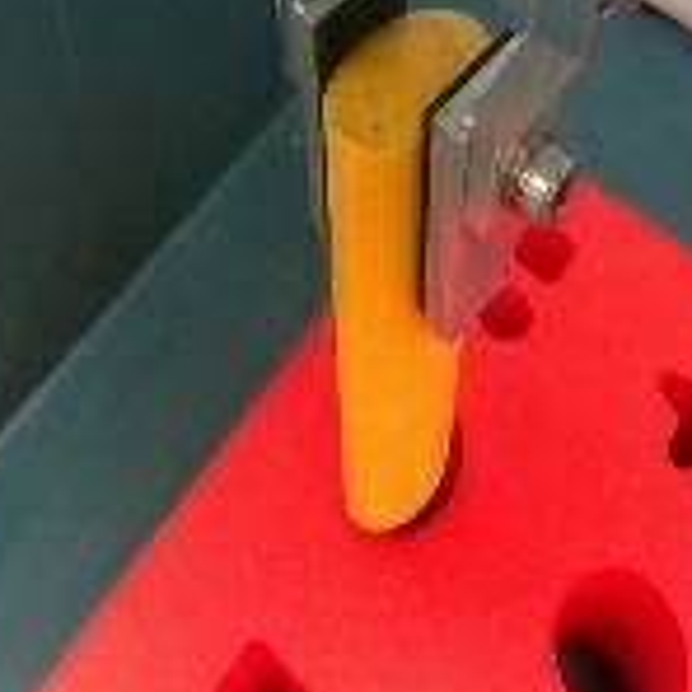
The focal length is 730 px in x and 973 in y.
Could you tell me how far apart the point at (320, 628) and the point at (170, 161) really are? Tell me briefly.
Looks like 18.3 centimeters.
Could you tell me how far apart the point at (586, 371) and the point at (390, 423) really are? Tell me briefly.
Looks like 9.1 centimeters.
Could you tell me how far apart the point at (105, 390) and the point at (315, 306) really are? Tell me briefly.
Looks like 8.9 centimeters.
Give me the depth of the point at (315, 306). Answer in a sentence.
I'd estimate 30.8 centimeters.
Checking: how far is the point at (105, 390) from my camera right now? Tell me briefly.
Close to 29.4 centimeters.
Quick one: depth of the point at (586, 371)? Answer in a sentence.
The depth is 22.9 centimeters.
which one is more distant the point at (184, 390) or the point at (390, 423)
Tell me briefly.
The point at (184, 390), I'd say.
